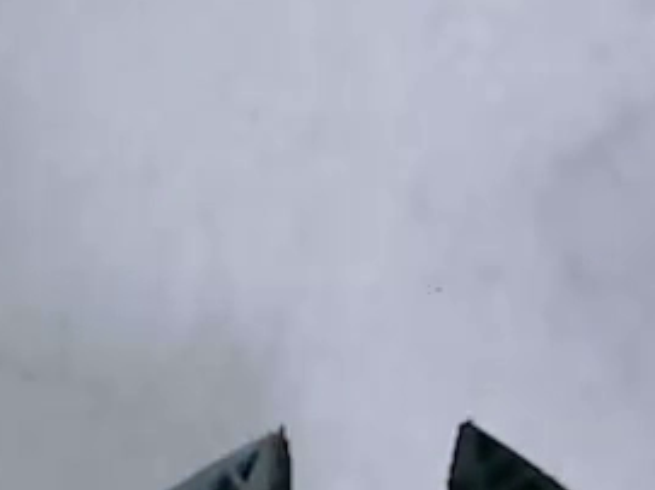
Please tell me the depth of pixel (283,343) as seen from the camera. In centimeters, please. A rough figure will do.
18
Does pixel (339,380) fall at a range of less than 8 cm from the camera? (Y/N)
N
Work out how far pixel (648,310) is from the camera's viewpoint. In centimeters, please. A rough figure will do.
18
